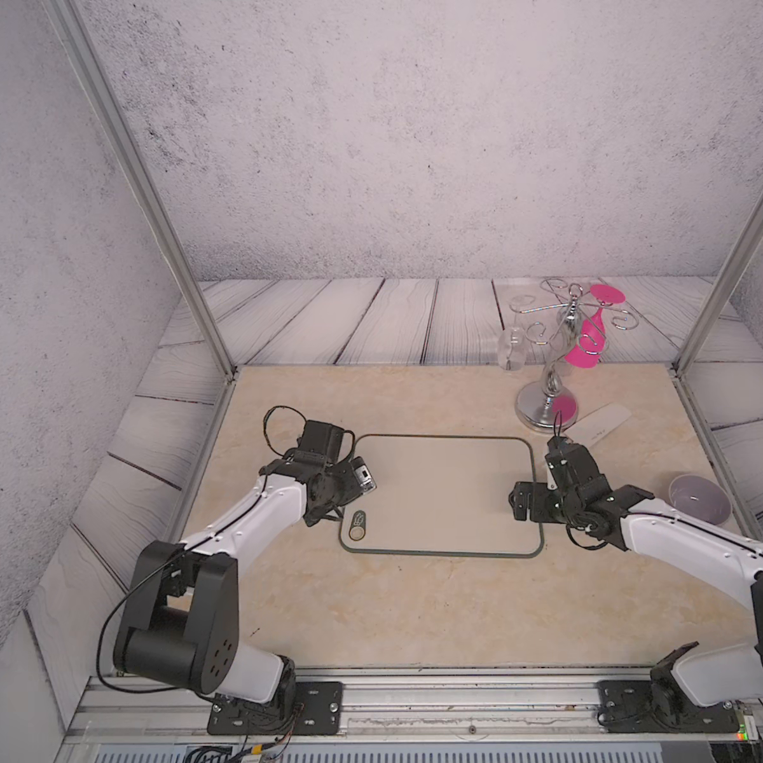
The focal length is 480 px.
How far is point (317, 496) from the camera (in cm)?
67.1
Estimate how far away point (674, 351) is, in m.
1.24
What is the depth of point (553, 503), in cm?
77.9
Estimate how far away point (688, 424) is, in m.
1.12
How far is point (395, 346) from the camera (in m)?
1.23
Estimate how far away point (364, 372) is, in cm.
123.8
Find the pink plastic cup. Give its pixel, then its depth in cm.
(593, 335), 102.6 cm
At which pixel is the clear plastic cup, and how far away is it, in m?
(511, 347), 1.087 m
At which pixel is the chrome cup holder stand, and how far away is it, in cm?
(547, 407), 113.1 cm
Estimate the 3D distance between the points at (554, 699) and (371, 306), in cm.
86.1
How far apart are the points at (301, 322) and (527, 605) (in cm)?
80.4
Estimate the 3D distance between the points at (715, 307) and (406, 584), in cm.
92.0
